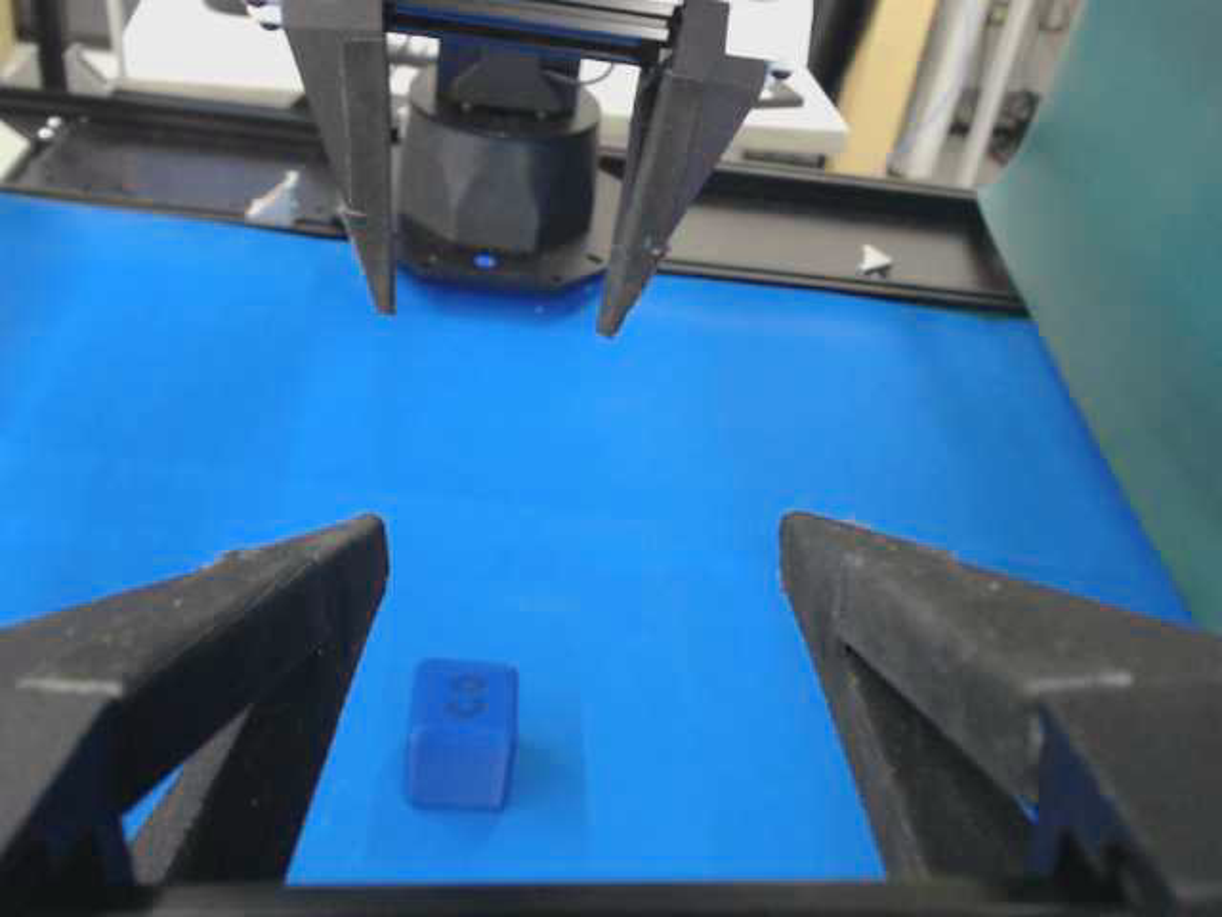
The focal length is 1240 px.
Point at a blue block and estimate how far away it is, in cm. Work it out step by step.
Position in the image: (464, 702)
Endpoints: (460, 806), (465, 661)
Size in the image = √((465 - 460)² + (806 - 661)²) = 145 px
Physical size ≈ 5.1 cm
Depth = focal length × physical size / size in the image = 1240 × 5.1 / 145 = 43.6 cm
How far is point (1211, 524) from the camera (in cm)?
59.3
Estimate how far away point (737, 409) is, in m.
0.67
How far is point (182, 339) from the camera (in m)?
0.64
